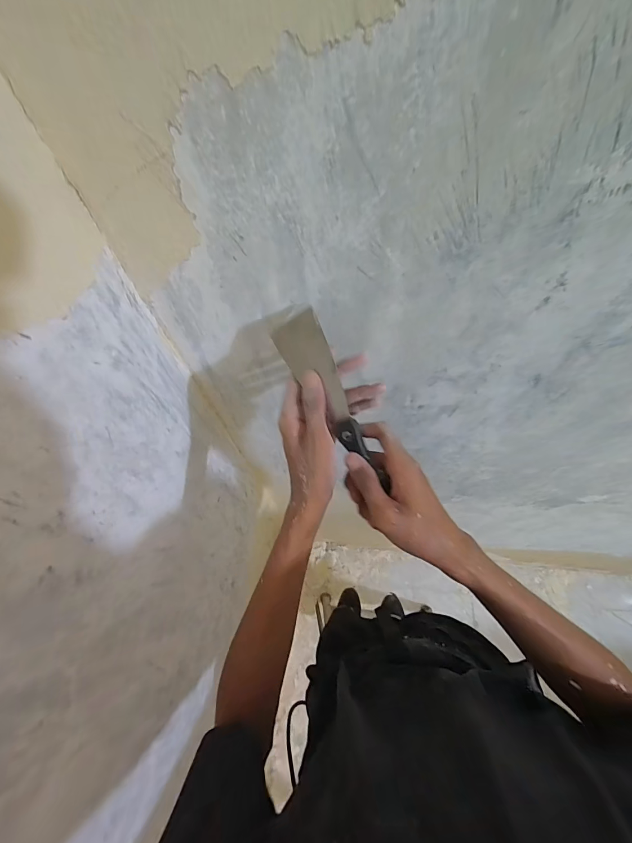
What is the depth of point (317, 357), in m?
0.321
